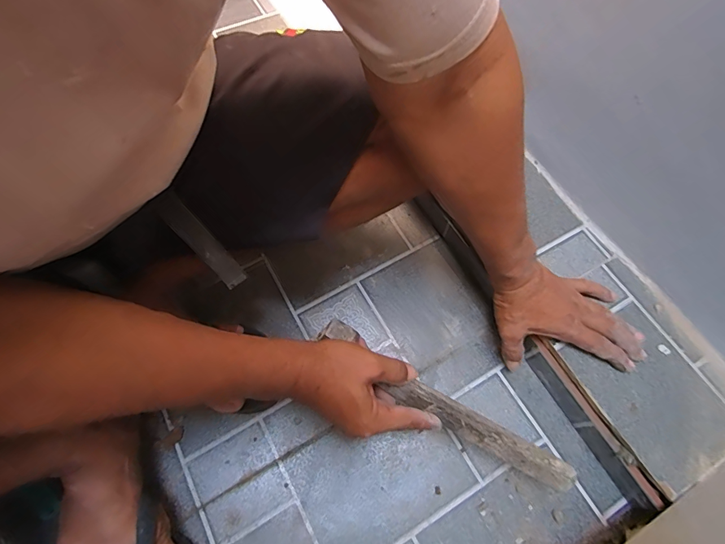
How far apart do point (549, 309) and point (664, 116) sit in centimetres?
23.6

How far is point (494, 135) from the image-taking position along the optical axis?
0.281m

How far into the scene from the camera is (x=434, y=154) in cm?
30.9

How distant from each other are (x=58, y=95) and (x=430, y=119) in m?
0.220

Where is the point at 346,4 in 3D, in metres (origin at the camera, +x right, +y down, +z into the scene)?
(-0.009, -0.147, 0.213)

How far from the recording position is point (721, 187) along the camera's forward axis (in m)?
0.409

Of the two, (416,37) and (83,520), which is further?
(83,520)

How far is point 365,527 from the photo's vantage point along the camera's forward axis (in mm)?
448

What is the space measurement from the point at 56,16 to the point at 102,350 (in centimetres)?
19.5

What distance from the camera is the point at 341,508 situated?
45.4cm

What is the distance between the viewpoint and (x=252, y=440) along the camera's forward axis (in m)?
0.482

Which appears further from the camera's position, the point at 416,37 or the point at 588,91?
the point at 588,91

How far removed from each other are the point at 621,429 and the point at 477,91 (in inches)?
15.93

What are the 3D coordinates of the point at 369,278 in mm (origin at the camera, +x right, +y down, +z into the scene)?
(10, 9, 565)

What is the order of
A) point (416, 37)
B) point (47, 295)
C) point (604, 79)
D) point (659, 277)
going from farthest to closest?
1. point (659, 277)
2. point (604, 79)
3. point (47, 295)
4. point (416, 37)

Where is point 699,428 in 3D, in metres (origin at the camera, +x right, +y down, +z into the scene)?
(0.382, 0.177, 0.438)

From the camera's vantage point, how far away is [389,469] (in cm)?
47.1

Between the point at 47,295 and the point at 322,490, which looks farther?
the point at 322,490

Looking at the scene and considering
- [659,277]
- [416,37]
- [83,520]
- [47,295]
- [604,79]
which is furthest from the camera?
[659,277]

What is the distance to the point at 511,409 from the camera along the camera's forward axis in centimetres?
50.0

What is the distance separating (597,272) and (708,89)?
232mm

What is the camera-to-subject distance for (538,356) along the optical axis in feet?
1.611

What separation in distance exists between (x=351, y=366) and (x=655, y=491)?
371 millimetres
